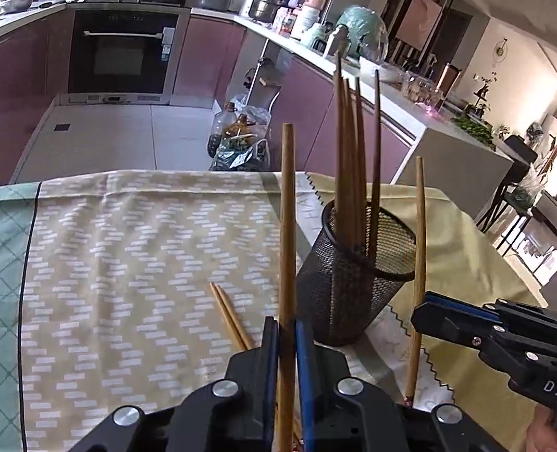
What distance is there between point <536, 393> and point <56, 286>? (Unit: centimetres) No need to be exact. 33
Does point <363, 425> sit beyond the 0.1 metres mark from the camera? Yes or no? No.
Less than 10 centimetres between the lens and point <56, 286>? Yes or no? No.
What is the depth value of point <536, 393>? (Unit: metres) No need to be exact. 0.10
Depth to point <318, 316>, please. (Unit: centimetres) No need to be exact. 25
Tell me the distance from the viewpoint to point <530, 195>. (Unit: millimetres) 1855
